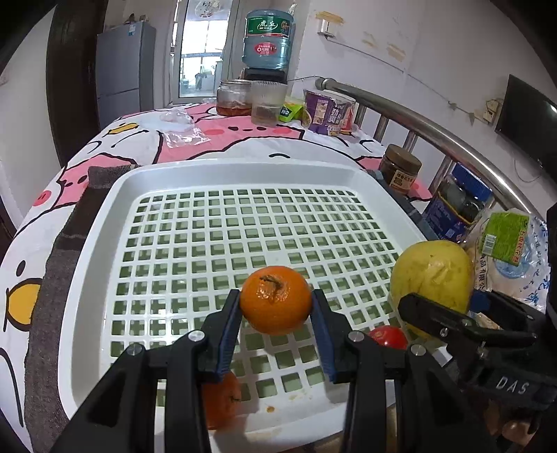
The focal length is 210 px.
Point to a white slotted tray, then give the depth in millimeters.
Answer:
(103, 208), 147 millimeters

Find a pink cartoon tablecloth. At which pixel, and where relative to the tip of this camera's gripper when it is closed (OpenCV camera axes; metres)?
(243,139), offset (-0.060, -0.228, 0.246)

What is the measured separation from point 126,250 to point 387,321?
0.222 m

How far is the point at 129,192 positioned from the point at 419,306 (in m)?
0.270

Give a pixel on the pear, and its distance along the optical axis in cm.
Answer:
(432,271), 10.6 cm

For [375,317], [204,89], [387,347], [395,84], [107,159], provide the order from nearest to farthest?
[387,347], [375,317], [107,159], [395,84], [204,89]

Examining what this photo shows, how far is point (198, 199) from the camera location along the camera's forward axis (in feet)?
0.683

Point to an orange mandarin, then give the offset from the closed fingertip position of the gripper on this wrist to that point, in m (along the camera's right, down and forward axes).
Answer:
(276,299), offset (0.001, -0.007, -0.032)

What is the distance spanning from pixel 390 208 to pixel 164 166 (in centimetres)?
26.2

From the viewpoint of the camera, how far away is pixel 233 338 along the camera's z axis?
8.8cm

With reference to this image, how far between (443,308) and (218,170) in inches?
9.24

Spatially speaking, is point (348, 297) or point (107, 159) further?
point (107, 159)

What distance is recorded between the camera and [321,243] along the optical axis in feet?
0.629

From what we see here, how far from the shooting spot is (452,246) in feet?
0.367

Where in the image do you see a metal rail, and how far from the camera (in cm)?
(417, 118), 40.4 cm

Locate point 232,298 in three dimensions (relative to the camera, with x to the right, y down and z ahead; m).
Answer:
(-0.023, 0.031, 0.108)

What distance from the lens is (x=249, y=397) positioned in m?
0.097

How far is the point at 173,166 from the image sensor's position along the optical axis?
205 millimetres

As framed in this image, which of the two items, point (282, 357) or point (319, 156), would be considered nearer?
point (282, 357)

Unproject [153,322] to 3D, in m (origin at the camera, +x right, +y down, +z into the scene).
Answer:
(-0.080, 0.054, 0.117)

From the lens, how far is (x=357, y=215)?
0.232 meters

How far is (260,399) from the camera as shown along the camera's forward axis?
9.7 cm

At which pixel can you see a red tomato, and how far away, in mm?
(388, 336), 109 mm
